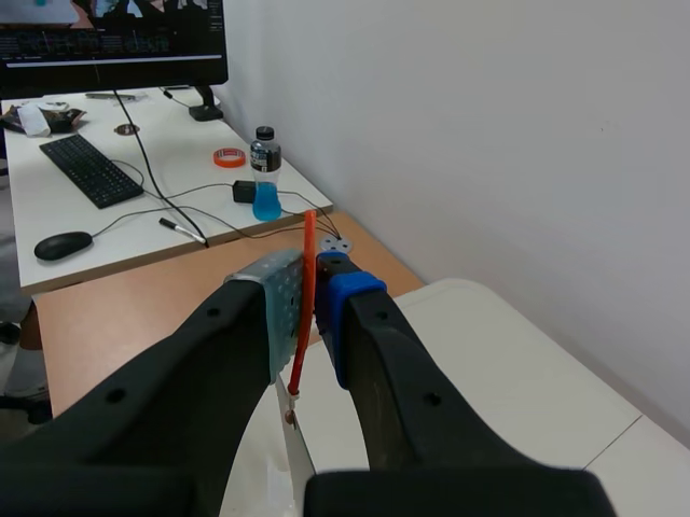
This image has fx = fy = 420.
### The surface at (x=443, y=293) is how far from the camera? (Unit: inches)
22.6

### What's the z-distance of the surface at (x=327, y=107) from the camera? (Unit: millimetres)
1021

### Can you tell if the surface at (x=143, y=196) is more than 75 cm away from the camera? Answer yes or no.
Yes.

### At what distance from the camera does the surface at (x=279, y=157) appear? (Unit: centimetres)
94.4

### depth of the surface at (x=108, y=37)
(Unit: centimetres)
105.7

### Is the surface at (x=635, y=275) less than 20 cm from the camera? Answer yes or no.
No.

